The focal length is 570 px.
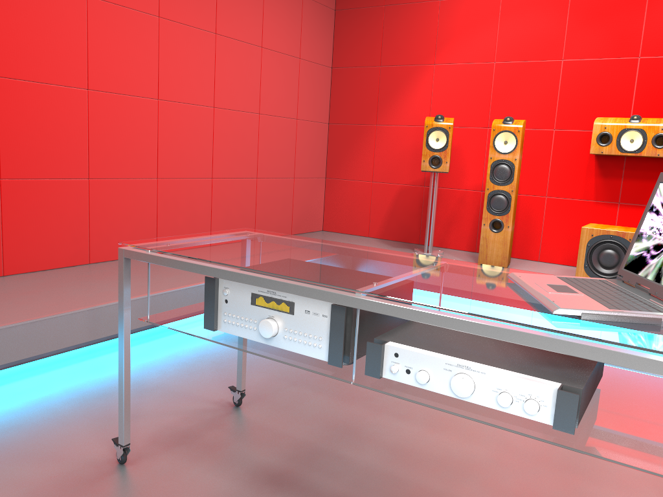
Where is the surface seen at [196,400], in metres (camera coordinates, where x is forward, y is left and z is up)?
(2.23, 0.52, -0.59)

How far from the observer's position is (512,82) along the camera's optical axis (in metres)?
4.40

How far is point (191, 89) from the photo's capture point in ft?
12.7

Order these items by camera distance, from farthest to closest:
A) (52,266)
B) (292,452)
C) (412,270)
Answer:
(52,266) > (292,452) > (412,270)

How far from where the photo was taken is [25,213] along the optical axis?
3021mm

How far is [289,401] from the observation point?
227 centimetres

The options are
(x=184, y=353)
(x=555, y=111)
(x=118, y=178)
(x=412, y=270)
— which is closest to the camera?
(x=412, y=270)

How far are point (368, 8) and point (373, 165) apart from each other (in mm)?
1353

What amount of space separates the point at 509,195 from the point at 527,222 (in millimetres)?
580

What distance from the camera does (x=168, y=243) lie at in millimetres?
1658

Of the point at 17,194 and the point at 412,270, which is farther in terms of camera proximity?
the point at 17,194

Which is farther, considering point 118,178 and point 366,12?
point 366,12

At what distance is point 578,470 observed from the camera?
6.16 ft

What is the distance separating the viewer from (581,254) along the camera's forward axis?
145 inches

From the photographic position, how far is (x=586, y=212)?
166 inches

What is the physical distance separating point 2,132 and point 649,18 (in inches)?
159

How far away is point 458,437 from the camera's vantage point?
6.74ft

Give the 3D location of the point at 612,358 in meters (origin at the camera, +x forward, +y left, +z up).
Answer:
(0.96, -0.47, -0.19)

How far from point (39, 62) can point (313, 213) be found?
109 inches

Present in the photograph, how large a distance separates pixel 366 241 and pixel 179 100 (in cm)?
197

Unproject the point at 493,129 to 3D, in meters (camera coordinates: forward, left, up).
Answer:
(3.95, -1.11, 0.82)

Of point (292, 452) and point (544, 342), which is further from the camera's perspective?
point (292, 452)

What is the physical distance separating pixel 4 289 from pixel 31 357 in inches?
16.5
